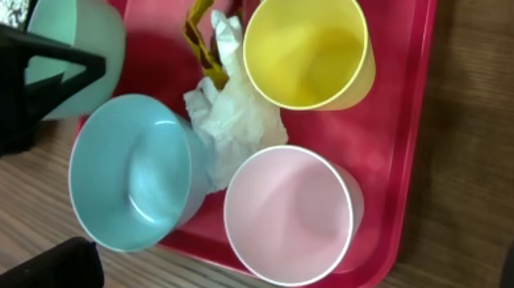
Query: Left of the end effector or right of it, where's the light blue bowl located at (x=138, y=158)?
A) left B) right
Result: A
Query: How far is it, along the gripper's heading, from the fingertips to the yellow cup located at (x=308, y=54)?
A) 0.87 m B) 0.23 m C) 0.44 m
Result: B
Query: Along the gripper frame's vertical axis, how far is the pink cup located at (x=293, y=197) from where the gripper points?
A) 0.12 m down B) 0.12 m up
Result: A
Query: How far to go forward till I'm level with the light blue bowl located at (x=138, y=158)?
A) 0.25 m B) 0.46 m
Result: A
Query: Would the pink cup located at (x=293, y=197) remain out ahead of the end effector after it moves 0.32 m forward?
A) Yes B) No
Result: B
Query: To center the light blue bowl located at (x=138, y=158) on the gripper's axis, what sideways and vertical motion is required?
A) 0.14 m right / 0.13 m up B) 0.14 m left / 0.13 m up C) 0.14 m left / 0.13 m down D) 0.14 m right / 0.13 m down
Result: C
